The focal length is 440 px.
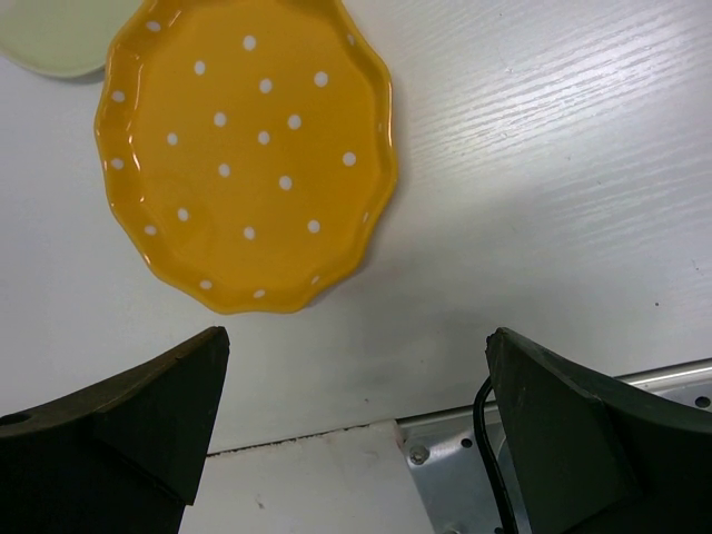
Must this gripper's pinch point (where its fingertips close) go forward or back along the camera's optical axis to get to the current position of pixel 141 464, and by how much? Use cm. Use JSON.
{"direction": "back", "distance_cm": 5.8}

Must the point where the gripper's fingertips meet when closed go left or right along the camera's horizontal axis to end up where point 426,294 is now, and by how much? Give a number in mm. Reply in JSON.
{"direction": "right", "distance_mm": 38}

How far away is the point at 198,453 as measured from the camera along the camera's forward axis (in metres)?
0.122

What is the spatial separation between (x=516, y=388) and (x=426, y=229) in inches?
5.25

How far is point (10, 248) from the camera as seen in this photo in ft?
1.136

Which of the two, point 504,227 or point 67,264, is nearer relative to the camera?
point 504,227

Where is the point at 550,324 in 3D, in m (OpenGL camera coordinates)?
(0.099, -0.028, -0.233)

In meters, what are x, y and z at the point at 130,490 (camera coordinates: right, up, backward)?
(-0.046, -0.043, -0.086)

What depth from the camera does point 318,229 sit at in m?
0.253

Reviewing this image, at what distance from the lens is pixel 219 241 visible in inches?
10.84

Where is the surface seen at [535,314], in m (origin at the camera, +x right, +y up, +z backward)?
(0.092, -0.022, -0.234)

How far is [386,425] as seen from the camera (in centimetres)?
27.1

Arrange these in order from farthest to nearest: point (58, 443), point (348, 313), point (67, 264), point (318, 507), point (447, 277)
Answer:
point (67, 264) → point (318, 507) → point (348, 313) → point (447, 277) → point (58, 443)

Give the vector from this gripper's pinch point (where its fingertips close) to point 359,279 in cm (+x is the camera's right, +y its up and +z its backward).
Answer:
(0.0, 1.7, -11.2)

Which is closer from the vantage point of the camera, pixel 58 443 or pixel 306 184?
pixel 58 443

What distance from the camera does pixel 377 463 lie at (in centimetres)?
27.7

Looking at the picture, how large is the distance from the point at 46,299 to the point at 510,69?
37.2 cm

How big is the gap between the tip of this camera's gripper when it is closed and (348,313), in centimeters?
11.9

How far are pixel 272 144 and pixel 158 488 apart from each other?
19.7cm

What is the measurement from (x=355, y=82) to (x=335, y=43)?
0.89 inches

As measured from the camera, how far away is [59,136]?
12.06 inches

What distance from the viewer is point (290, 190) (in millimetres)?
253

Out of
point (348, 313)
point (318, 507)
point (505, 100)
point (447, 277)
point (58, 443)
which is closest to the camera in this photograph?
point (58, 443)

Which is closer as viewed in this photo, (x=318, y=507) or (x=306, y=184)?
(x=306, y=184)

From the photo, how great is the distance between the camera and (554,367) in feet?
0.339

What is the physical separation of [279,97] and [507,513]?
0.842ft

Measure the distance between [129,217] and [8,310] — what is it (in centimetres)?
18.2
